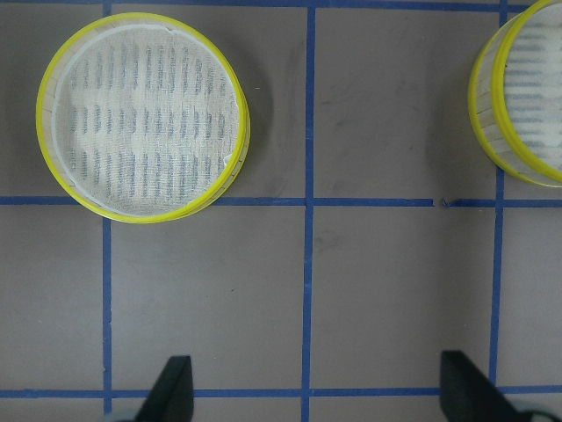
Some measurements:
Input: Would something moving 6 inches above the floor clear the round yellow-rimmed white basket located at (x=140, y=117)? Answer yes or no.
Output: Yes
